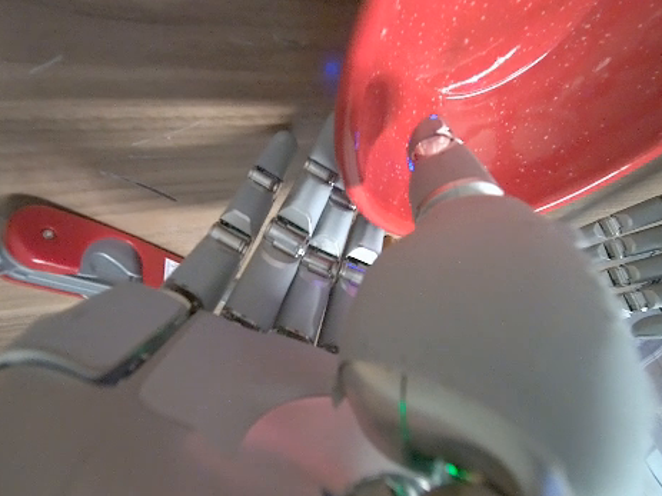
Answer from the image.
Tell me how far into the scene the Swiss knife at 57,246 sits, measured from the camera. [mm] Leave out the unit.
=> 142
What's the distance from my viewpoint to the surface at 35,260 in mm? Leave out the unit.
=> 133
Based on this photo, what's the distance between the surface at 83,27 and the Swiss knife at 57,246 in mm? Leave out the unit.
=> 92
Between the surface at 35,260 and the surface at 87,225, what's the distance in mm? Leave out the unit.
=> 30
I want to know how far the surface at 42,176 is from the camera. [mm] Leave out the unit.
=> 136
